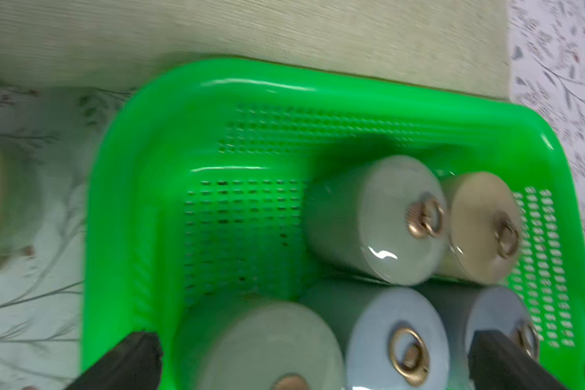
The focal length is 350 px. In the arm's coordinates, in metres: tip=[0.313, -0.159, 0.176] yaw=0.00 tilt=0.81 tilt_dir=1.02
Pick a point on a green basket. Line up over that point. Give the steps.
Green basket: pixel (219, 146)
Going straight down, the gripper lands at: (206, 276)
Error right in the image ~ -0.002 m
Error up in the image ~ 0.081 m
Image right, in the arm's axes = (cos(yaw), sin(yaw)) = (cos(0.00), sin(0.00)) = (1.000, 0.000)
Image up, in the arm's axes = (-sin(yaw), cos(yaw)) = (0.000, 1.000)
Move = error right * image right + error up * image up = -0.002 * (1.000, 0.000) + 0.081 * (0.000, 1.000) = (-0.002, 0.081) m
New position = tip + move = (0.313, -0.159) + (-0.002, 0.081) = (0.311, -0.078) m
Length of the move = sqrt((-0.002)**2 + 0.081**2) = 0.081 m
Lined up to begin with (within 0.02 m)? 0.081 >= 0.02, so no
